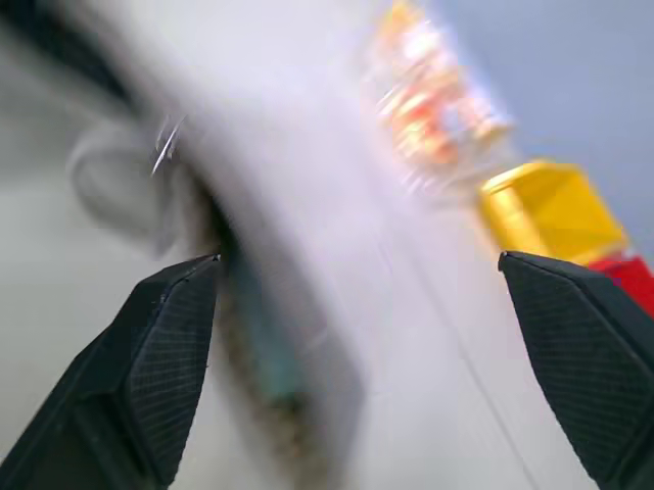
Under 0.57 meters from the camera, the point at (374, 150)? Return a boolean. true
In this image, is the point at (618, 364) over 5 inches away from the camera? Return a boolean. false
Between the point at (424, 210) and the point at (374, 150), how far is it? distance from the point at (374, 150) to the point at (424, 210) is roughly 77 millimeters
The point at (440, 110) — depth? The point at (440, 110) lies at roughly 420 millimeters from the camera.
